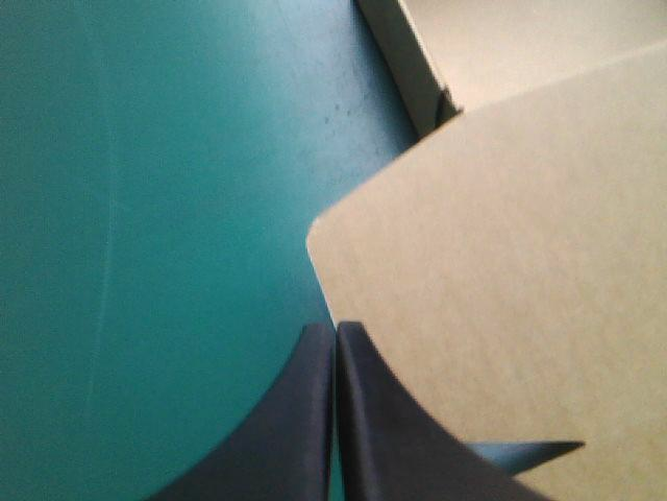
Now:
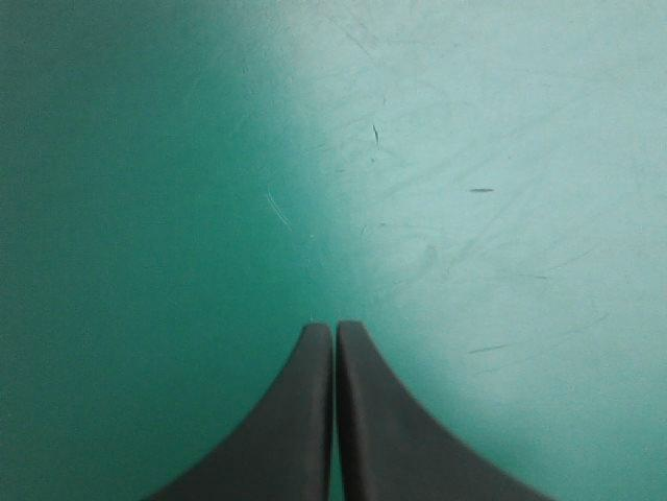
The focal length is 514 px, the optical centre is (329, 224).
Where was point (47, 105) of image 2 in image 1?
[152, 258]
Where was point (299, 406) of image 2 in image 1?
on the gripper
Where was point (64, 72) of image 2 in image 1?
[164, 234]
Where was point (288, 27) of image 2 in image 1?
[323, 212]
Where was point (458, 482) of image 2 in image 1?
on the gripper
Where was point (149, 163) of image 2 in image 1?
[224, 304]
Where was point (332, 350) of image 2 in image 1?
on the gripper
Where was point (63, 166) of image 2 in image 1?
[162, 303]
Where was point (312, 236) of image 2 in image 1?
hidden
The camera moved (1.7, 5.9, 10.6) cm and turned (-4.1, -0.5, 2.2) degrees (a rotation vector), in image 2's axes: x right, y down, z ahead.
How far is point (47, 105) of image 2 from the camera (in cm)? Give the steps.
Match in image 1: (152, 258)
Lens distortion: small
Without the rotation = (152, 258) rotated by (4.1, 0.5, -2.2) degrees = (158, 228)
Shift in y = 228 - 105 = 123 px
Pixels from centre = 228 - 224 = 4 px
Depth = (focal length * move down - pixels from centre * move ahead) / shift = (514 * 5.9 - 4 * 10.6) / 123 = (3032.6 - 42.4) / 123 = 2990.2 / 123 = 24.3 cm
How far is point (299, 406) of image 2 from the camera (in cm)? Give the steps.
Match in image 1: it moves with the camera, so can't triangulate
Estimated depth: about 8.1 cm
